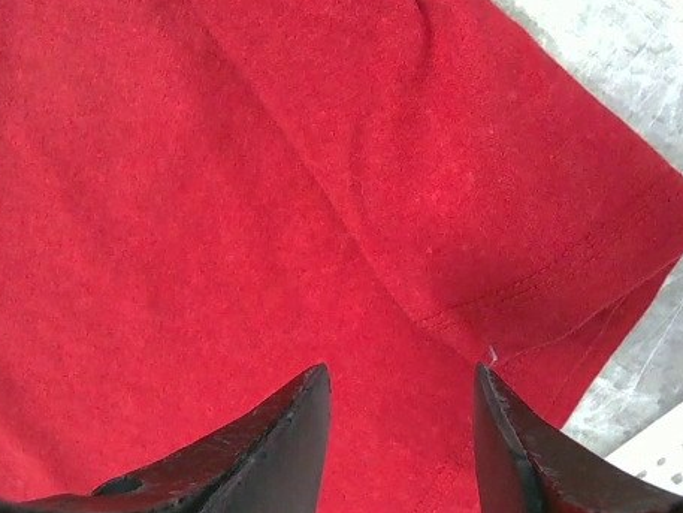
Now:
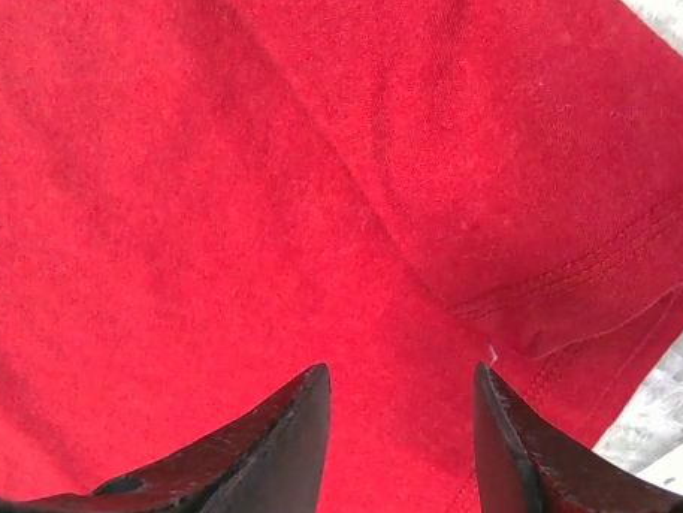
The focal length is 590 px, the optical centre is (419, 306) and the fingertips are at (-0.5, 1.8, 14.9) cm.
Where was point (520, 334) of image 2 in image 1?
[479, 344]
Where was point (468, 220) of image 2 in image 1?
[432, 245]
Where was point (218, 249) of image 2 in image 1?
[211, 268]
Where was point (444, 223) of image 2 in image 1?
[412, 247]
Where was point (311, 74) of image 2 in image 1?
[298, 118]
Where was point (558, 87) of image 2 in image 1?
[506, 134]
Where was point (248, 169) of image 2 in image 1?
[241, 199]
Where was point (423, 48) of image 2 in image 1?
[394, 100]
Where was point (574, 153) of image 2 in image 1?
[521, 189]
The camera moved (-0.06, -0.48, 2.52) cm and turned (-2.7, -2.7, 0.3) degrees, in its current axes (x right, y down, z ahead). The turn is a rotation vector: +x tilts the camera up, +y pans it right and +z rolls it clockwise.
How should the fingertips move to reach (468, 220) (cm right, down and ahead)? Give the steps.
In image 1: (432, 245)
Lens distortion: small
With the camera's turn undone = (432, 245) rotated by (2.7, 2.7, -0.3) degrees = (460, 216)
Shift in x = 460 − 468 = -8 px, too small to triangulate
Depth ≈ 16.9 cm
Right of the camera = (x − centre x) × depth ÷ focal length = (468 − 419) × 16.9 ÷ 590 = 1.4 cm
Down from the camera = (y − centre y) × depth ÷ focal length = (220 − 306) × 16.9 ÷ 590 = -2.5 cm
Offset = (right, down, depth) − fingertips = (1.4, -2.5, 16.9) − (-0.5, 1.8, 14.9) = (1.9, -4.3, 2.0) cm
Between the fingers? no
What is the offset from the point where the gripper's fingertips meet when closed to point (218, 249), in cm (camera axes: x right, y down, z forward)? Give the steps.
In image 1: (211, 268)
Lens distortion: small
With the camera's turn undone = (211, 268) rotated by (2.7, 2.7, -0.3) degrees = (241, 242)
Shift in x = 241 − 218 = 23 px
Pixels from centre = 241 − 419 = -178 px
Depth = (focal length × move right − pixels from centre × move ahead) ÷ shift = (590 × (-0.06) − (-178) × 2.52) ÷ 23 = (-35.4 − (-448.56)) ÷ 23 = 413.16 ÷ 23 = 18.0 cm
Right of the camera = (x − centre x) × depth ÷ focal length = (218 − 419) × 18.0 ÷ 590 = -6.1 cm
Down from the camera = (y − centre y) × depth ÷ focal length = (249 − 306) × 18.0 ÷ 590 = -1.7 cm
Offset = (right, down, depth) − fingertips = (-6.1, -1.7, 18.0) − (-0.5, 1.8, 14.9) = (-5.6, -3.5, 3.1) cm
Between the fingers? no
